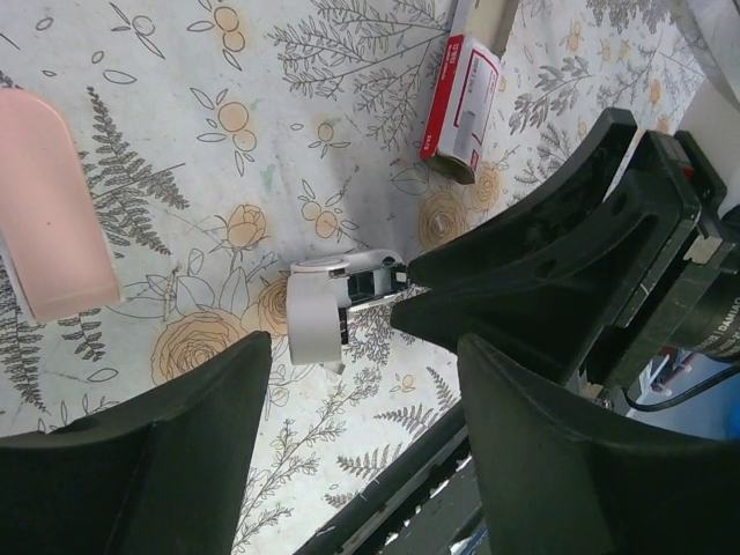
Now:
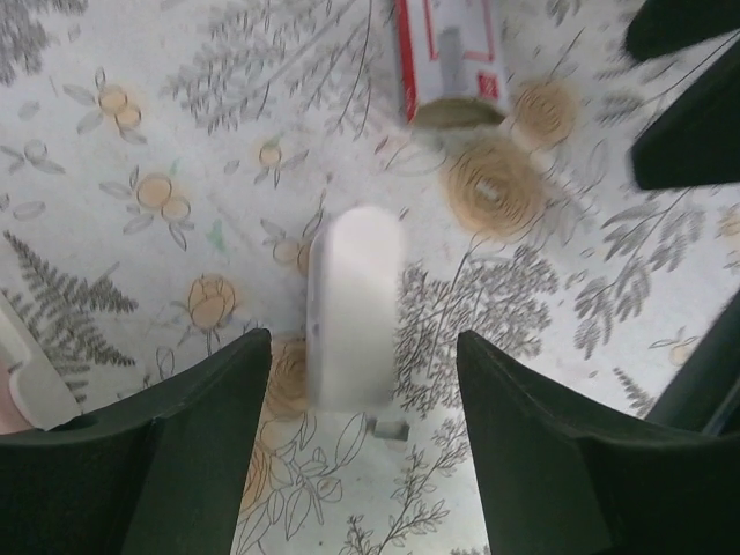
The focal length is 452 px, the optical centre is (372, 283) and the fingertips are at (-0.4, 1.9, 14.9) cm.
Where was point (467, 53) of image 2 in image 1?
[473, 133]
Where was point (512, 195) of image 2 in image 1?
[450, 233]
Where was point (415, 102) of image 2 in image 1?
[434, 148]
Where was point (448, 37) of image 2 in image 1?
[467, 116]
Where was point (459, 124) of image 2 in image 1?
[442, 171]
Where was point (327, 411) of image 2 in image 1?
[296, 346]
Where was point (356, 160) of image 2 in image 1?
[377, 164]
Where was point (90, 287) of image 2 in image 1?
[153, 173]
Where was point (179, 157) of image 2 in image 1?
[262, 98]
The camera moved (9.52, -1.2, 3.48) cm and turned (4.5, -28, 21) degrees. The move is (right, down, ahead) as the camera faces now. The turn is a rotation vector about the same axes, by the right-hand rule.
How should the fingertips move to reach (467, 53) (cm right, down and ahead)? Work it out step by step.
In image 1: (473, 133)
Lens distortion: small
With the camera's turn undone = (473, 133) rotated by (-4.5, 28, -21) degrees = (668, 65)
Parallax in x = 668 − 467 = 201 px
Pixels from centre = 668 − 372 = 296 px
Depth = (focal length × move right − pixels from centre × move ahead) ÷ parallax = (452 × 9.52 − 296 × 3.48) ÷ 201 = (4303.04 − 1030.08) ÷ 201 = 3272.96 ÷ 201 = 16.3 cm
Right of the camera = (x − centre x) × depth ÷ focal length = (467 − 372) × 16.3 ÷ 452 = 3.4 cm
Down from the camera = (y − centre y) × depth ÷ focal length = (53 − 283) × 16.3 ÷ 452 = -8.3 cm
Offset = (right, down, depth) − fingertips = (3.4, -8.3, 16.3) − (-0.4, 1.9, 14.9) = (3.8, -10.2, 1.4) cm
Would the fingertips close on that exact spot? no
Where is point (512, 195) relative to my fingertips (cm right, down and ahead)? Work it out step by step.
In image 1: (450, 233)
Lens distortion: small
With the camera's turn undone = (450, 233) rotated by (-4.5, 28, -21) degrees = (690, 185)
Parallax in x = 690 − 512 = 178 px
Pixels from centre = 690 − 372 = 318 px
Depth = (focal length × move right − pixels from centre × move ahead) ÷ parallax = (452 × 9.52 − 318 × 3.48) ÷ 178 = (4303.04 − 1106.64) ÷ 178 = 3196.4 ÷ 178 = 18.0 cm
Right of the camera = (x − centre x) × depth ÷ focal length = (512 − 372) × 18.0 ÷ 452 = 5.6 cm
Down from the camera = (y − centre y) × depth ÷ focal length = (195 − 283) × 18.0 ÷ 452 = -3.5 cm
Offset = (right, down, depth) − fingertips = (5.6, -3.5, 18.0) − (-0.4, 1.9, 14.9) = (6.0, -5.4, 3.1) cm
Would the fingertips close on that exact spot? no
